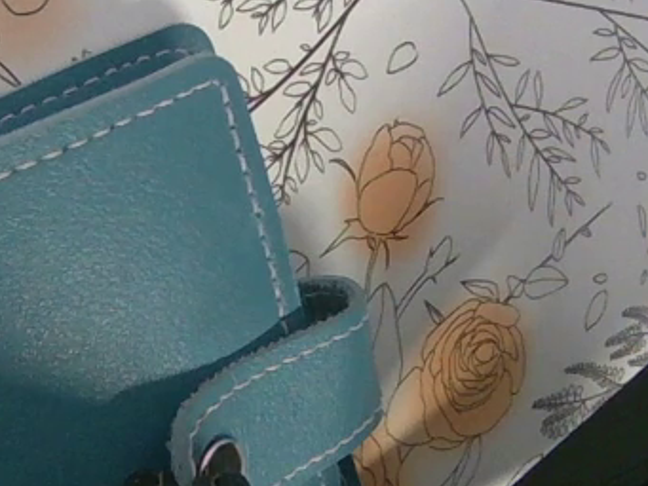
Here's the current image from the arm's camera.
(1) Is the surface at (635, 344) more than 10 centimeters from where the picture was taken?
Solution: Yes.
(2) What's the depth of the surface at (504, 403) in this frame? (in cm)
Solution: About 16.2 centimeters.
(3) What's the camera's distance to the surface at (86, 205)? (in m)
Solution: About 0.081 meters.
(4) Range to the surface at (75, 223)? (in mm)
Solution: About 81 millimeters.
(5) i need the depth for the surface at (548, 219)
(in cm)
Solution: About 16.3 centimeters.
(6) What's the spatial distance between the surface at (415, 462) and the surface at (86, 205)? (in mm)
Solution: About 90 millimeters.
